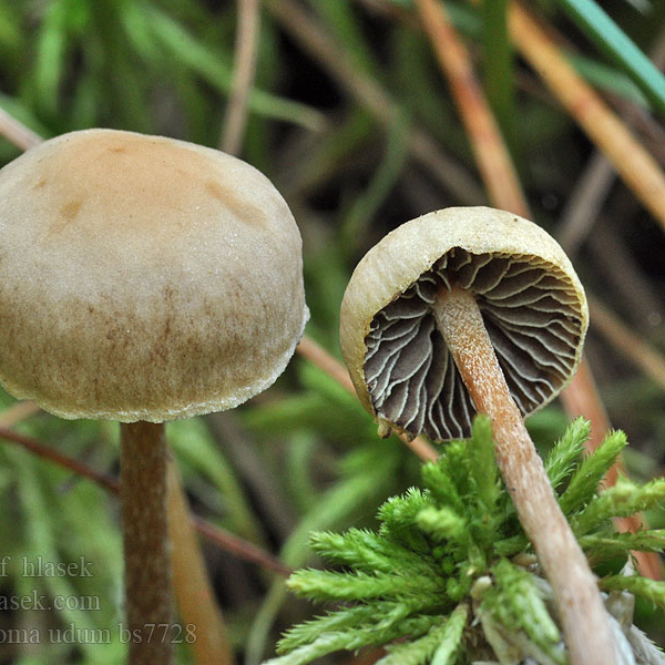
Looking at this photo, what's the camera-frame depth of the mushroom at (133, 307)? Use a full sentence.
From the look of it, the mushroom at (133, 307) is 4 centimetres from the camera.
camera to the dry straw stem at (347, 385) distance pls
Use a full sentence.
The camera sees the dry straw stem at (347, 385) at a depth of 7 centimetres.
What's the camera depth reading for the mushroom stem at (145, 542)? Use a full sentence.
The estimated depth of the mushroom stem at (145, 542) from the camera is 6 centimetres.
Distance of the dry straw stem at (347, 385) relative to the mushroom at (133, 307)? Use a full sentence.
The estimated distance from the dry straw stem at (347, 385) to the mushroom at (133, 307) is 2 centimetres.
